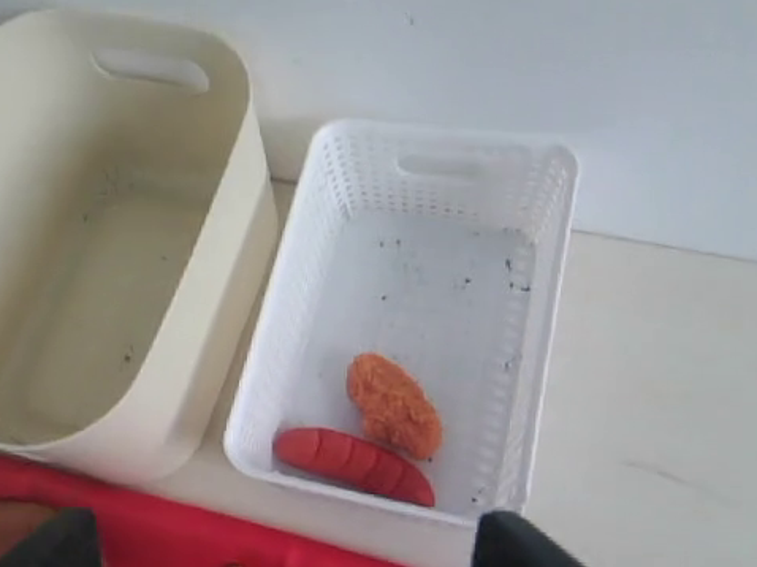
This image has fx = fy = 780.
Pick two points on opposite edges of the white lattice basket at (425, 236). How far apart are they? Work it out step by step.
True span ≈ 14.4 cm
Opposite edges: (266, 295), (549, 340)
Span in pixels = √((549 − 266)² + (340 − 295)²) = 287 px
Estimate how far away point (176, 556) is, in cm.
45.3
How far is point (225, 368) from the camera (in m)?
0.484
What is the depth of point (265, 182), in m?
0.466
